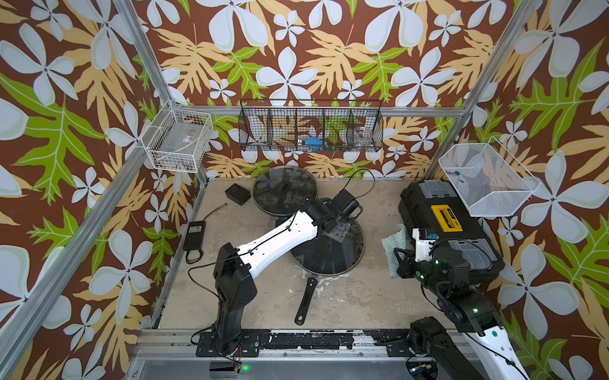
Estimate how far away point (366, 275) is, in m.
0.908
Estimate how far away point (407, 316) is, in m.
0.819
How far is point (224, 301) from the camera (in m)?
0.524
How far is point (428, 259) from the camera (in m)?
0.646
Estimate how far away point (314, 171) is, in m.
1.243
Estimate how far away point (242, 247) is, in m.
0.486
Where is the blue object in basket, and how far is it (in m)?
(313, 143), 0.960 m
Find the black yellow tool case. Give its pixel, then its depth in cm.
(434, 206), 90.3 cm
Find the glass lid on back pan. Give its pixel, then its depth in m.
(278, 190), 0.954 m
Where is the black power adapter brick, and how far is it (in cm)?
(194, 238), 98.9 cm
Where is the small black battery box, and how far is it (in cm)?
(239, 195), 110.9 cm
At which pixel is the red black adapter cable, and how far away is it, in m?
(189, 262), 0.927 m
